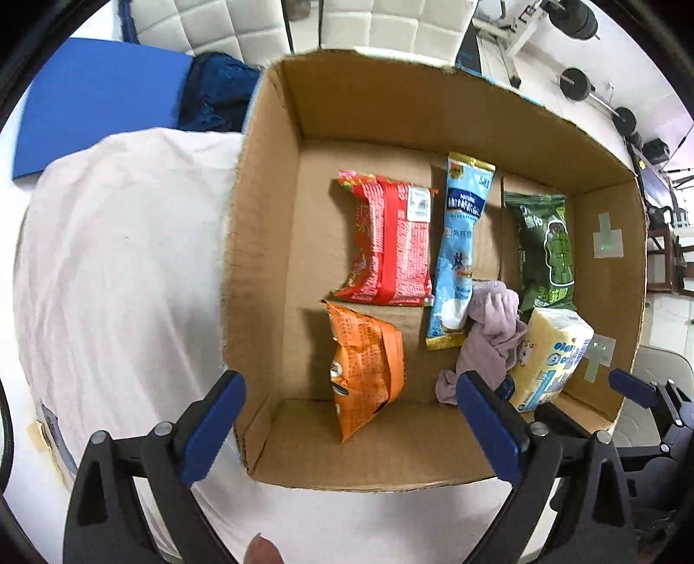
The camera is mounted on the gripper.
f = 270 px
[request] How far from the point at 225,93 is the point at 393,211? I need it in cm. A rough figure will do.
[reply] About 62 cm
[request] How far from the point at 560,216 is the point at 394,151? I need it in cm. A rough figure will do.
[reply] About 17 cm
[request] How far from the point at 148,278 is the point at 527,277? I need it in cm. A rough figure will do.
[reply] About 40 cm
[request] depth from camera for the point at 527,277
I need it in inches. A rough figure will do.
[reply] About 8 in
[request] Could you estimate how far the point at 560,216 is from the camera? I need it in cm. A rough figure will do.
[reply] About 19 cm
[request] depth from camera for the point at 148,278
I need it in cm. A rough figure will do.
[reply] About 25 cm
